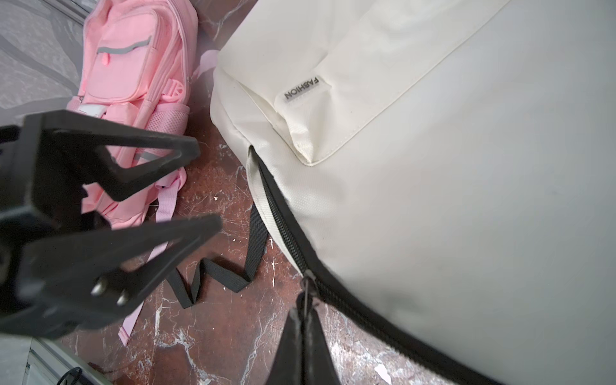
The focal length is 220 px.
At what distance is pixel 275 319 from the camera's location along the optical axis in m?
0.242

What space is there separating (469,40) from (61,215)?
0.261 meters

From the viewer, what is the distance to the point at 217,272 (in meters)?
0.284

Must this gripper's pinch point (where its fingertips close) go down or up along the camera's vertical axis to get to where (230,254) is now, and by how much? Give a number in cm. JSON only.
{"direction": "down", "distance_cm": 2.4}

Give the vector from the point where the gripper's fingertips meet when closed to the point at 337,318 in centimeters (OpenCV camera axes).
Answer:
(3.5, 6.4, 11.8)

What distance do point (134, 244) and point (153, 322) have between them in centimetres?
31.4

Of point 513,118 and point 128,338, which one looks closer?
point 513,118

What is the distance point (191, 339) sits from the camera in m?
0.292

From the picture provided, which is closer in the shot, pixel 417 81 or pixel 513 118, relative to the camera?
pixel 513 118

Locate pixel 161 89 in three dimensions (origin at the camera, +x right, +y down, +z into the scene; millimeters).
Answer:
(-213, -147, 329)

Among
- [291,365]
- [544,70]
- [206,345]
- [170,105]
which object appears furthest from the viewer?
[170,105]

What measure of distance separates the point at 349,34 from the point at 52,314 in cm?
24.7

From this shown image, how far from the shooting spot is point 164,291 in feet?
1.077

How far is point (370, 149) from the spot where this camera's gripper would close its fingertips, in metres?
0.107

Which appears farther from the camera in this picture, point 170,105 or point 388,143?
point 170,105

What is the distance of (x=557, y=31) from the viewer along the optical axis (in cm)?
12.4

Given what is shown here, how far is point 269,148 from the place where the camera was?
165mm

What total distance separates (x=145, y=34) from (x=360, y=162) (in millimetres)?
438

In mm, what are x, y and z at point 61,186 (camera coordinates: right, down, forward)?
(-136, -4, 123)

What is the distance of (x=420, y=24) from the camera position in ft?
0.506

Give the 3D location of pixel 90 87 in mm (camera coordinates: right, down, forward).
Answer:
(-422, -199, 433)

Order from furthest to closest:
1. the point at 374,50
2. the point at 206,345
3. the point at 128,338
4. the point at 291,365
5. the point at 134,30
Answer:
the point at 134,30 → the point at 128,338 → the point at 206,345 → the point at 374,50 → the point at 291,365

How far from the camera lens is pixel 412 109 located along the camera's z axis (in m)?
0.146

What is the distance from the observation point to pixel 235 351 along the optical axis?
25.8cm

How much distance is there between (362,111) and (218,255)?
245mm

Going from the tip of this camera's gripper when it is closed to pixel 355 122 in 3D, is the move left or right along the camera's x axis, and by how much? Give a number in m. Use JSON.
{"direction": "right", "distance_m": 0.040}

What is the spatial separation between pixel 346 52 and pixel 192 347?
0.370 m
